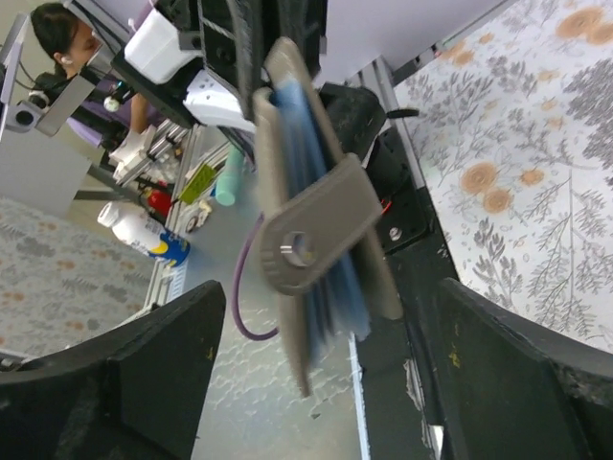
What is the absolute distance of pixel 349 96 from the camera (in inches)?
16.58

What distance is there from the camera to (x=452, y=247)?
1.349ft

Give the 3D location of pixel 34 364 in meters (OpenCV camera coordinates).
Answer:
(-0.049, 0.024, 0.077)

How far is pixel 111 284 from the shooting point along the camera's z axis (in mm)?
2179

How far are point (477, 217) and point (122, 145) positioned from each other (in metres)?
1.217

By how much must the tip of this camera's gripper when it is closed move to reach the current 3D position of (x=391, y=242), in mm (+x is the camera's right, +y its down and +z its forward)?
(87, -5, 311)

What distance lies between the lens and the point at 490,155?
1.434 feet

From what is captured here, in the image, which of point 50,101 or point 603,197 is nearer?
point 603,197

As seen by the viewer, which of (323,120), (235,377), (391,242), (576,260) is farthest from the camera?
(235,377)

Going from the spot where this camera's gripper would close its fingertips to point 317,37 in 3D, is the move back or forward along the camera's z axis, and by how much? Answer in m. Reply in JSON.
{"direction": "forward", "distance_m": 0.069}

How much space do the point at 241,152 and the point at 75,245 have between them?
172.7 centimetres

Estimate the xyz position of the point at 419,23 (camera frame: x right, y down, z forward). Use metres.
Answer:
(0.185, -0.339, 0.670)

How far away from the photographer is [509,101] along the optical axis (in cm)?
46.1

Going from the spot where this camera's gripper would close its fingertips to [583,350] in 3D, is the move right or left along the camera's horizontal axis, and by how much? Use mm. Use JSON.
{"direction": "right", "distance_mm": 47}

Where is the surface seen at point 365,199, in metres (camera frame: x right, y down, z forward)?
(0.019, -0.010, 0.130)

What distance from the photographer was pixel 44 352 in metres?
1.816

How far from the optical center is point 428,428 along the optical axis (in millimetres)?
332

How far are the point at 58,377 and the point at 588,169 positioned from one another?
16.47 inches

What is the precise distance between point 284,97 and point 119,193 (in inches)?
109.73

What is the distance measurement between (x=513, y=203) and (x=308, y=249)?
1.138 ft

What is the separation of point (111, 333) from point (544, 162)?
0.413 meters

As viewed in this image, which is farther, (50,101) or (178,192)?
(178,192)

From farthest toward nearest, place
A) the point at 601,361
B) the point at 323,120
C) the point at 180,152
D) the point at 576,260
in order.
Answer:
the point at 180,152 > the point at 576,260 > the point at 323,120 > the point at 601,361

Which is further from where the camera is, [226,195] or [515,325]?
[226,195]

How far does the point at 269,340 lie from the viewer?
20.45 inches

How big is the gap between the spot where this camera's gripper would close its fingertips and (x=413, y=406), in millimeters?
256

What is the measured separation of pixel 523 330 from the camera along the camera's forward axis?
90 millimetres
